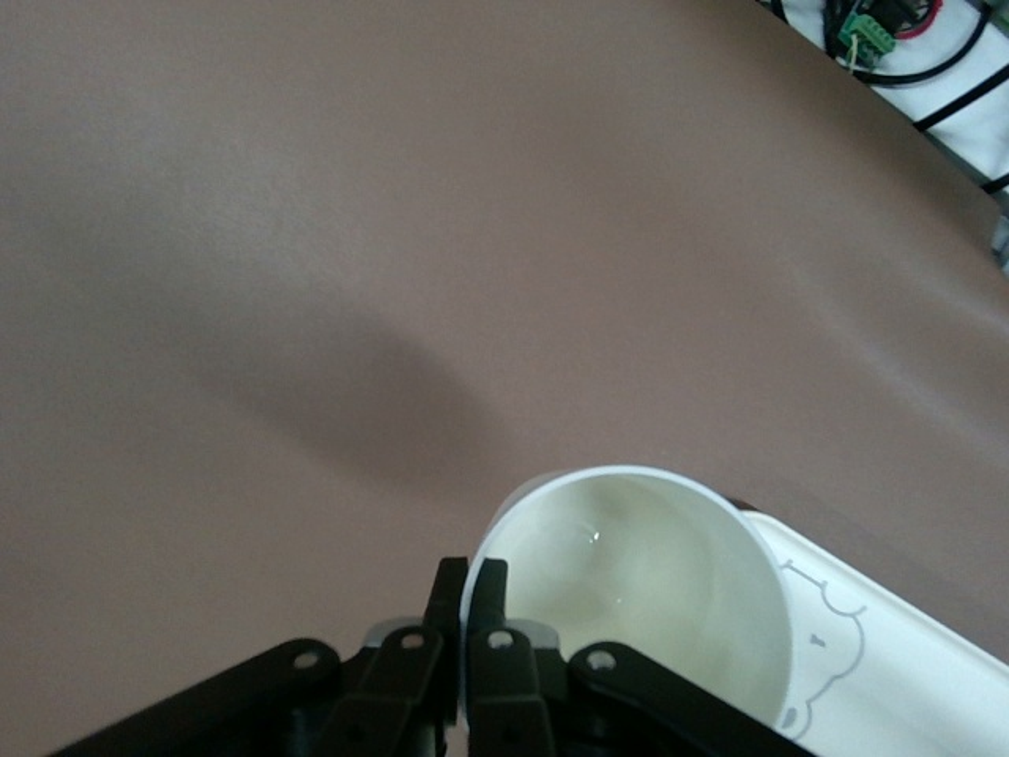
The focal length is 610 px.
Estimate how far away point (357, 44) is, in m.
0.313
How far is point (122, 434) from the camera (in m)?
0.308
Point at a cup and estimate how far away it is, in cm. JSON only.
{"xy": [632, 555], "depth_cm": 19.5}
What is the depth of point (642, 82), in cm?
32.1
